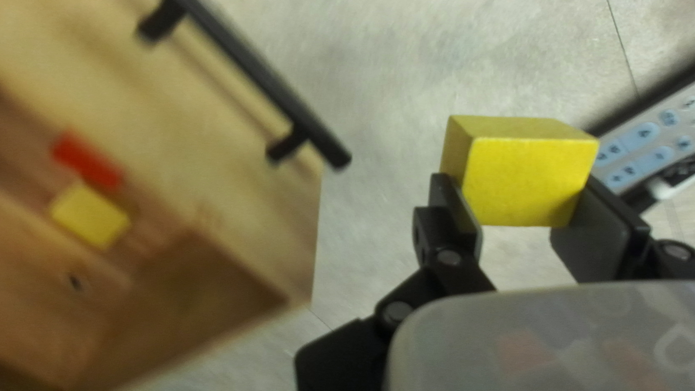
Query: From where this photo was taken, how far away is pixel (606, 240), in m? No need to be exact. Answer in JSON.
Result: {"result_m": 0.13}
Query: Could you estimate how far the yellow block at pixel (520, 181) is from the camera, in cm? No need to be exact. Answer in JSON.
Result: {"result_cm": 14}
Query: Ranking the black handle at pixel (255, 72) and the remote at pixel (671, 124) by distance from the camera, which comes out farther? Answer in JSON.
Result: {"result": "remote"}
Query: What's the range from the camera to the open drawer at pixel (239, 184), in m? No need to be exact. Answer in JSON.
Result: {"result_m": 0.19}
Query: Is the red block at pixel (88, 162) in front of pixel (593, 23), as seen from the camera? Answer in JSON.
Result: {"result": false}
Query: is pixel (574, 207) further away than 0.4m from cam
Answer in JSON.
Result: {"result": false}
